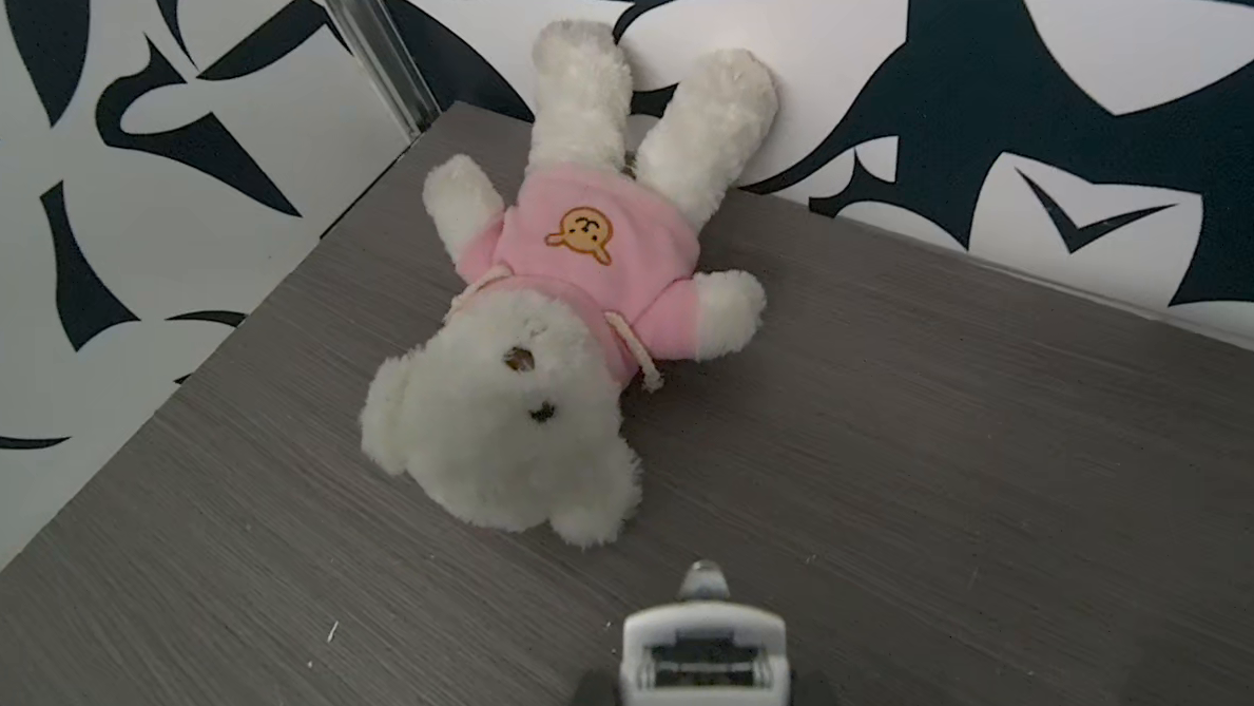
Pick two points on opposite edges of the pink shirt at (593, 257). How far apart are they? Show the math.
Physical size ≈ 13.2 cm
Edge pixels: (512, 204), (696, 325)
Apparent size = √((696 - 512)² + (325 - 204)²) = 220 px
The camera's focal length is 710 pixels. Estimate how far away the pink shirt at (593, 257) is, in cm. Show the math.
Depth = focal length · physical size / apparent size = 710 · 13.2 / 220 = 42.6 cm
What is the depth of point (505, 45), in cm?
58.7
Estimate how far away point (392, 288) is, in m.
0.548
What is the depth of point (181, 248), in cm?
57.6
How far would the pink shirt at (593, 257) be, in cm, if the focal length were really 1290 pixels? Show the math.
Depth = focal length · physical size / apparent size = 1290 · 13.2 / 220 = 77.4 cm
